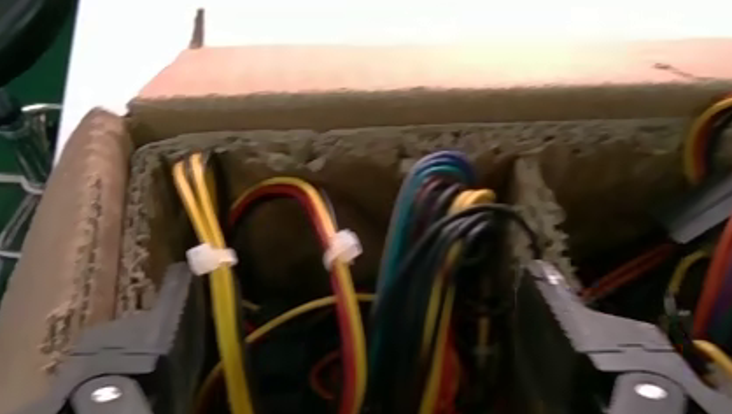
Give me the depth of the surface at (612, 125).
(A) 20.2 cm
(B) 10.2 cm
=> (A) 20.2 cm
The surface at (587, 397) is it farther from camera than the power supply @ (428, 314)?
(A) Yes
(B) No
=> (B) No
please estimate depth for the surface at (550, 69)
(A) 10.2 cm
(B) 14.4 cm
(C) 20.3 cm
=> (C) 20.3 cm
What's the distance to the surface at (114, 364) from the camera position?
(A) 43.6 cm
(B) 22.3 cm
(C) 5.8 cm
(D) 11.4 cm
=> (D) 11.4 cm
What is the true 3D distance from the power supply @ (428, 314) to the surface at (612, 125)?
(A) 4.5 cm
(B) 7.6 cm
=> (B) 7.6 cm
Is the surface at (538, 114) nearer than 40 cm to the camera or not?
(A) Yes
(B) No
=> (A) Yes
